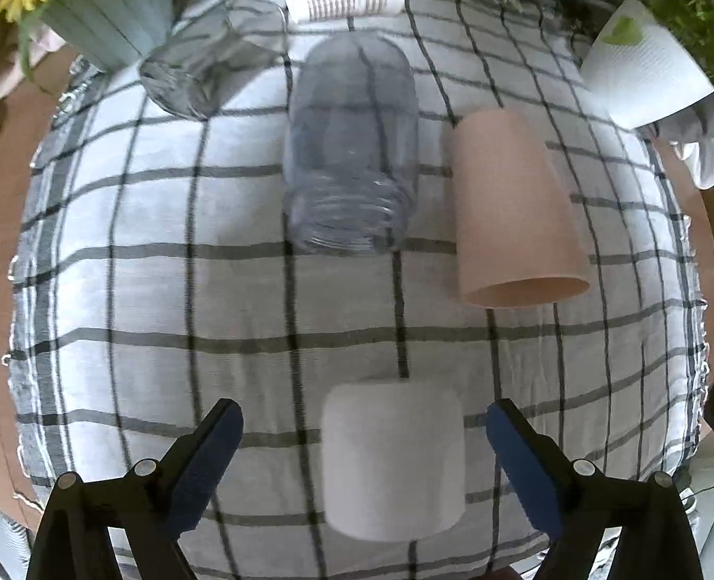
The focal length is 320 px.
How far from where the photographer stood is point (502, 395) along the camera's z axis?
177 millimetres

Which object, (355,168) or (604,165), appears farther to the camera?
(604,165)

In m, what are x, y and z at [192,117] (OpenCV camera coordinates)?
(-0.115, -0.123, 0.180)

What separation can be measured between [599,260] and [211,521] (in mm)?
338

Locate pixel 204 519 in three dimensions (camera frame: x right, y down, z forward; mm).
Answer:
(-95, 138, 142)

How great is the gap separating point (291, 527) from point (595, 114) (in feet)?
1.54

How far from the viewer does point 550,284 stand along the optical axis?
162mm

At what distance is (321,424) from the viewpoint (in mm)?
162

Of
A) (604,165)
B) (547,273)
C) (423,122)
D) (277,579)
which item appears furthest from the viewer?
(604,165)

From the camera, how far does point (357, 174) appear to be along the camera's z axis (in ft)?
0.41

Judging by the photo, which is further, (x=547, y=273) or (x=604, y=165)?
(x=604, y=165)

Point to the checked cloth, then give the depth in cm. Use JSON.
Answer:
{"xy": [160, 283], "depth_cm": 16.3}

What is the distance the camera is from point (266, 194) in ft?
0.59

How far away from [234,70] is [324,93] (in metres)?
0.13

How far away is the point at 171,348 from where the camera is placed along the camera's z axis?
0.520ft

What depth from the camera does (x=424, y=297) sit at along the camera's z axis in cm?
18.1

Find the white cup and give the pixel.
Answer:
(391, 461)

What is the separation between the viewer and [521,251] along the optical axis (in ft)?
0.41

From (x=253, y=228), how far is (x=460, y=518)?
220 millimetres
